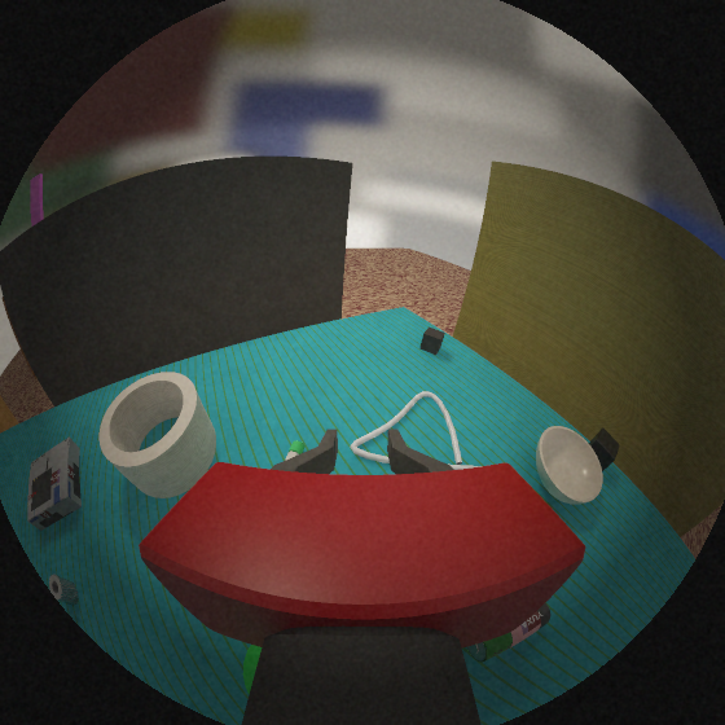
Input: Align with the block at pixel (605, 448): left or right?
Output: Should be right.
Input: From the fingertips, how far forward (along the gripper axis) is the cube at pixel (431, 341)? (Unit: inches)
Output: Approximately 7.0in.
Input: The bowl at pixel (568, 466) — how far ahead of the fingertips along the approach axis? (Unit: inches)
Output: About 0.6in, forward only.
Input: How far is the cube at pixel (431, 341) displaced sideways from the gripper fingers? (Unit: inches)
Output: 3.6in to the right or so.
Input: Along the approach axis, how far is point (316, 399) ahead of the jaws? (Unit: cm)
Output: Around 9.0cm to go.
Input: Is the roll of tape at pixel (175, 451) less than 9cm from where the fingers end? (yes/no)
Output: no
